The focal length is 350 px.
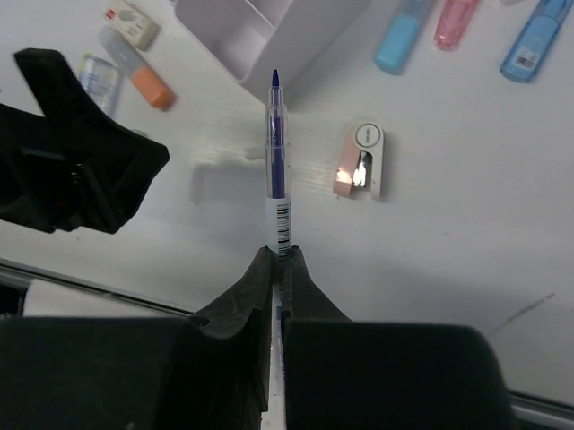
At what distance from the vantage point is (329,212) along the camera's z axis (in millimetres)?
331

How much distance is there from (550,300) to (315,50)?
0.293 meters

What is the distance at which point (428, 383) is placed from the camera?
0.098ft

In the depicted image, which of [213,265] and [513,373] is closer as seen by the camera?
[513,373]

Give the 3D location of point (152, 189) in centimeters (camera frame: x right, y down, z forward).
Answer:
(-15.4, -2.5, 38.0)

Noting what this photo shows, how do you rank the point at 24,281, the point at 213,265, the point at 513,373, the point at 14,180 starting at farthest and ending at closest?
the point at 24,281 → the point at 213,265 → the point at 513,373 → the point at 14,180

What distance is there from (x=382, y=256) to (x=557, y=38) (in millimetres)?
229

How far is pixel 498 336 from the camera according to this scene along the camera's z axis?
0.293 meters

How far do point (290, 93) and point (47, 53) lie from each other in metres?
0.220

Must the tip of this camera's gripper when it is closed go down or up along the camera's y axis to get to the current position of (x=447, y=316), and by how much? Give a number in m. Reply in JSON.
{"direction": "down", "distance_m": 0.072}

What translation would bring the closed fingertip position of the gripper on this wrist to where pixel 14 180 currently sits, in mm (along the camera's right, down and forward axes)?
(-135, -35, 25)

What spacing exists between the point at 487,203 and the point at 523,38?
13.6 centimetres

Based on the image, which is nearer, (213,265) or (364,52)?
(364,52)

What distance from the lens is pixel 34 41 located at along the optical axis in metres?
0.423

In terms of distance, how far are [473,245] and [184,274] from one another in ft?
0.920

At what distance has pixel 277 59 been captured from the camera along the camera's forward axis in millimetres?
285

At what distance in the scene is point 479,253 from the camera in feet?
0.977

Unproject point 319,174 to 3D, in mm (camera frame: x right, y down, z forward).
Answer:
(24, -36, 333)

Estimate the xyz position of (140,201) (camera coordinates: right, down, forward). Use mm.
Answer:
(-103, -8, 234)

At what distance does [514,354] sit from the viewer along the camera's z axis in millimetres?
290

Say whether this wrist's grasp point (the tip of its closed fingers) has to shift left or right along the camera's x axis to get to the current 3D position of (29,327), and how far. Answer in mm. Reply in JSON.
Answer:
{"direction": "left", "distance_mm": 20}

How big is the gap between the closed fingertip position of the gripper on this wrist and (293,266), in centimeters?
3.1

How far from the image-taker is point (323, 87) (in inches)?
13.12

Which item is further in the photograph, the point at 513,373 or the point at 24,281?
the point at 24,281

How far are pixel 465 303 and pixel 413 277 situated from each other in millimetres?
48

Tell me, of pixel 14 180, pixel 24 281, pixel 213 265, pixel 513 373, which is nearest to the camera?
pixel 14 180

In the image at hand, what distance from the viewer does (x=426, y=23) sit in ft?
1.015
